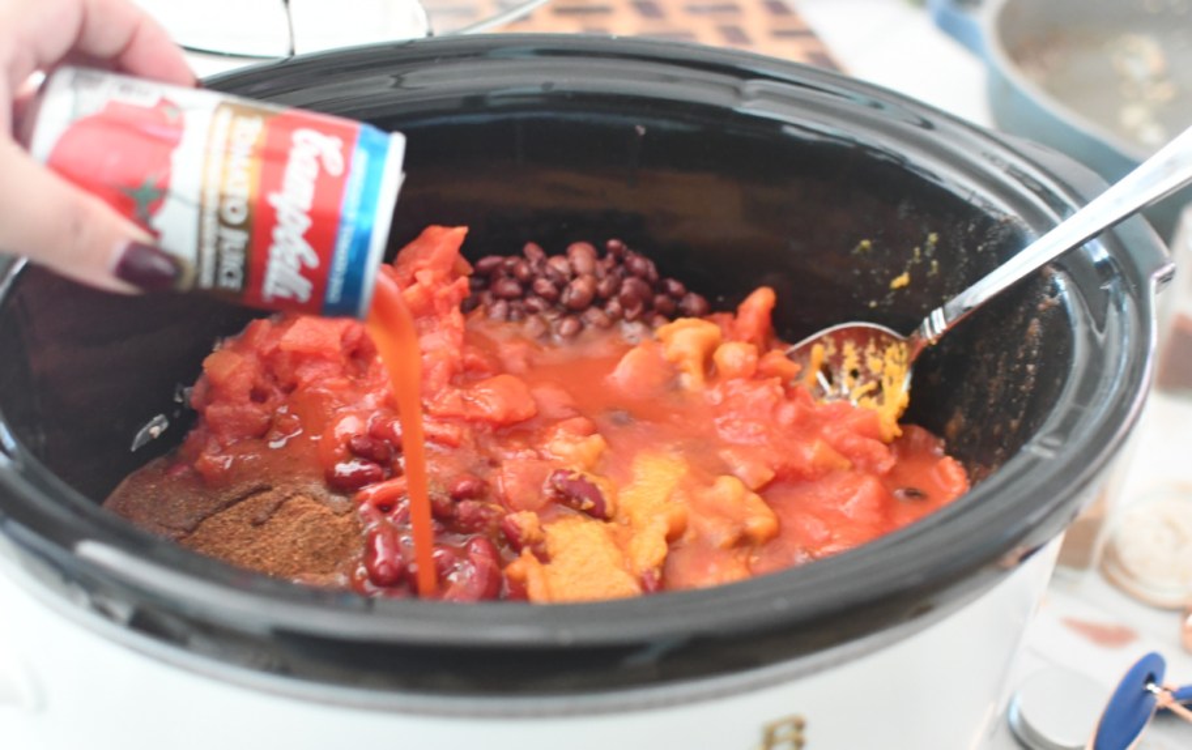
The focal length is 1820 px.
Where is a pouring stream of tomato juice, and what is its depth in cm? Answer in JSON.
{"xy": [408, 400], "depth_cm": 56.2}
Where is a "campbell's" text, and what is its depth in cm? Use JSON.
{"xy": [298, 214], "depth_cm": 46.2}
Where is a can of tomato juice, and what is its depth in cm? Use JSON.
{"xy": [231, 186], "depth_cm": 46.2}
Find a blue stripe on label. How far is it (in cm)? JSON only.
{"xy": [356, 225], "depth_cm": 46.5}
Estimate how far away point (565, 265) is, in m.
0.74
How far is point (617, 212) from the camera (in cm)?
74.9
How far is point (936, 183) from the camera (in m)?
0.68
